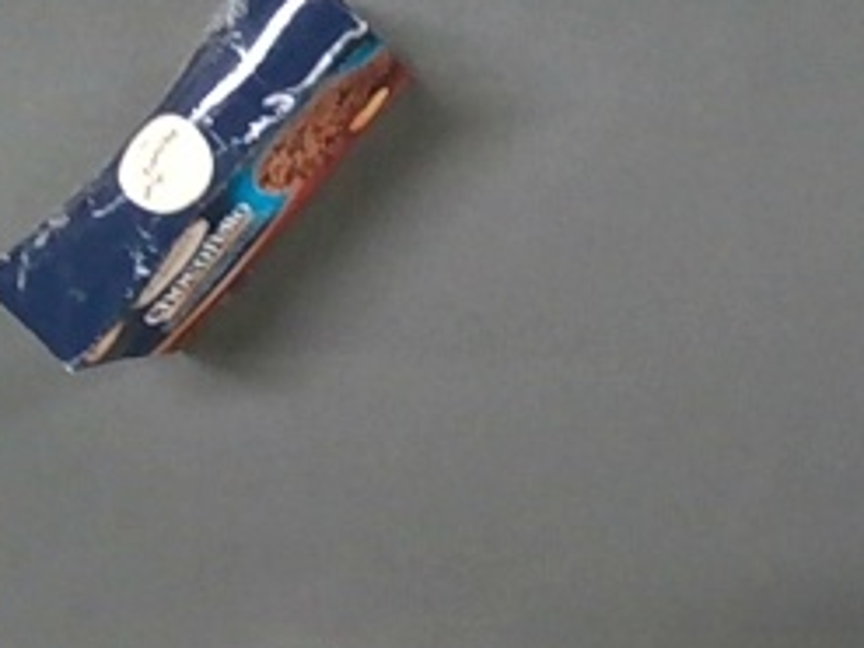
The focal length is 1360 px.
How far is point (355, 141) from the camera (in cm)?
53.2
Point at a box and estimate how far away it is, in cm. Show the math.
Position in the image: (288, 78)
Edges: (53, 350), (345, 1)
Size in pixels = √((345 − 53)² + (350 − 1)²) = 455 px
Physical size ≈ 14.3 cm
Depth = focal length × physical size / size in pixels = 1360 × 14.3 / 455 = 42.7 cm
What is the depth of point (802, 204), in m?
0.566
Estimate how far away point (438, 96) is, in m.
0.558
